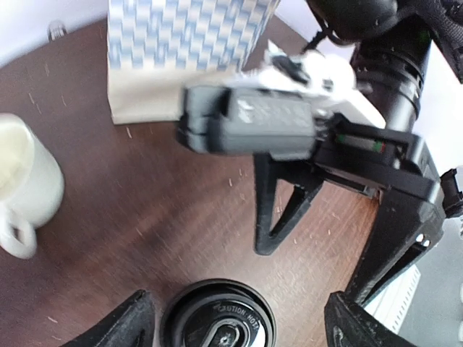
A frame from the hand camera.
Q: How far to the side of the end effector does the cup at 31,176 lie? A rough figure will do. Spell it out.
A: left: one hundred ninety-four millimetres
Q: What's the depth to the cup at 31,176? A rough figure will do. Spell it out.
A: one hundred seventy millimetres
